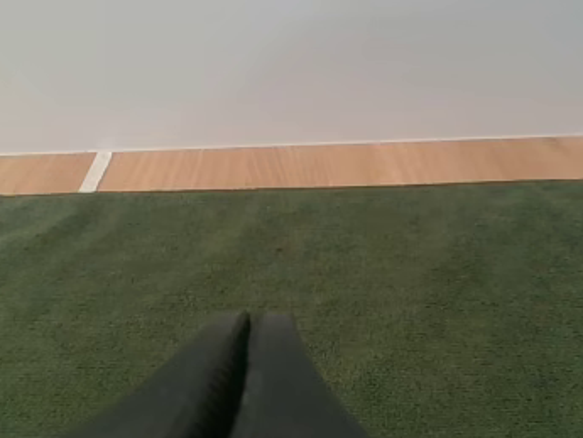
Which is closer to where the photo was taken from, the point at (357, 92) or the point at (95, 274)?
=> the point at (95, 274)
How far does the camera sit from the point at (237, 54)?
=> 17.9 inches
How far off is the point at (237, 54) from the point at (475, 161)?
=> 7.3 inches
For this image, is the camera closer to the point at (536, 163) or not, when compared with the point at (63, 342)?
=> no
What's the z-distance of the point at (421, 386) from the camera?
=> 11.2 inches
How far into the scene is the point at (475, 161), counting from the camera?
=> 18.2 inches
What's the spatial distance between the point at (63, 342) and the point at (421, 386)?
=> 6.7 inches
